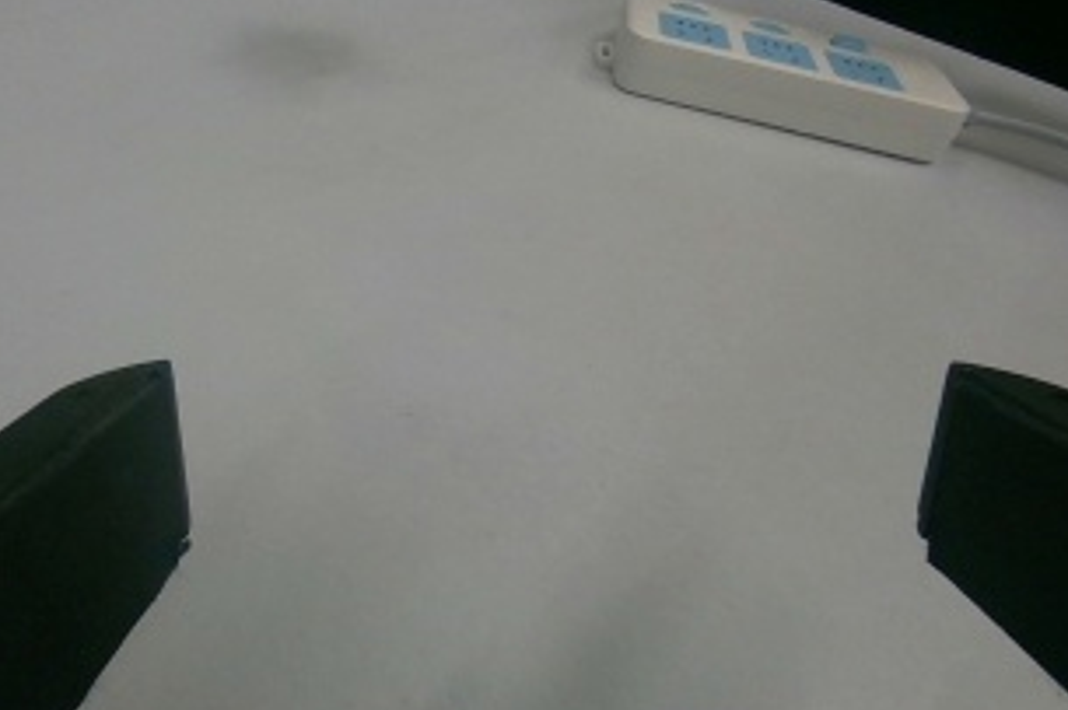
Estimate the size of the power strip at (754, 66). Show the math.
Physical span: about 16.8 cm
Edge pixels: (617, 34), (965, 117)
Span in pixels = sqrt((965 - 617)^2 + (117 - 34)^2) = 358 px
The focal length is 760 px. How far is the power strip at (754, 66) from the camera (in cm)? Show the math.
Distance = focal length * physical span / span in pixels = 760 * 16.8 / 358 = 35.7 cm
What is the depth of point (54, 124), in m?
0.266
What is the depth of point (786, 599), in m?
0.179
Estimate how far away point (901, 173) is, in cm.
35.8
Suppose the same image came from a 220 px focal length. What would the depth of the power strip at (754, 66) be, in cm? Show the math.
Distance = focal length * physical span / span in pixels = 220 * 16.8 / 358 = 10.3 cm
